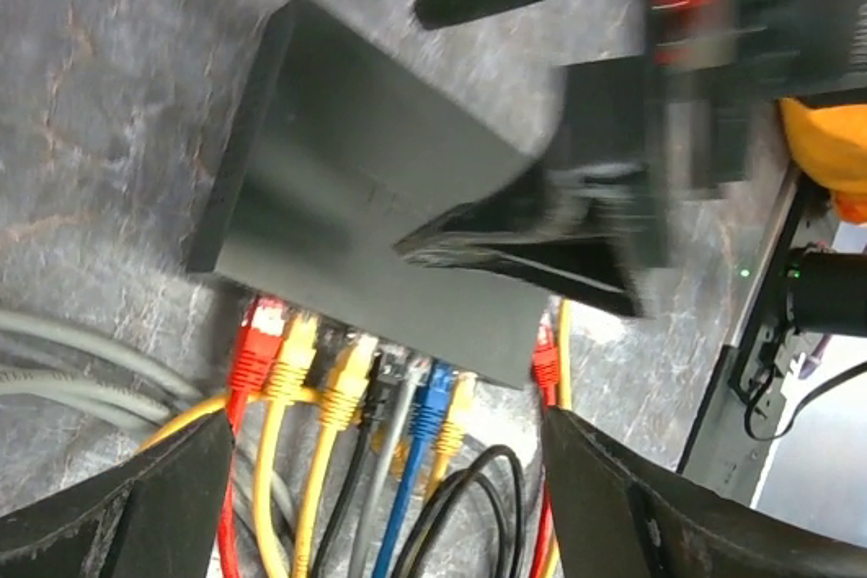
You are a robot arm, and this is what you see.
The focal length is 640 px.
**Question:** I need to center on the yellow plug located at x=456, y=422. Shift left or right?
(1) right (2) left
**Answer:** 1

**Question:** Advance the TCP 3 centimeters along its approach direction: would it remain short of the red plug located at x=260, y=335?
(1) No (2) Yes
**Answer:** 2

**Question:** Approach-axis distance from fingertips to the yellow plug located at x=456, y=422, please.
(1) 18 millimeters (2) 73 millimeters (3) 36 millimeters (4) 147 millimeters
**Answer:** 2

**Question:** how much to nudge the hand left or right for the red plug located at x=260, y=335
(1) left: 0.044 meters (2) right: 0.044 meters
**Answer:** 1

